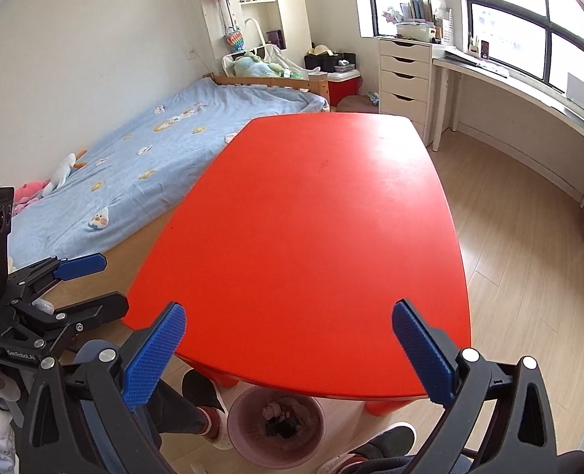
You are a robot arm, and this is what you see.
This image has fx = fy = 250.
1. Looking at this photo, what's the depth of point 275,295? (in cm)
approx. 32 cm
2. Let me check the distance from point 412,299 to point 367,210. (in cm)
approx. 17 cm
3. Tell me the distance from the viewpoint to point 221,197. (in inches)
approx. 19 in
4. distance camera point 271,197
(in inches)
approx. 18 in
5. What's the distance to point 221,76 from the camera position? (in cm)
approx. 142 cm
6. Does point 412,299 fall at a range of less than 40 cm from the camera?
yep
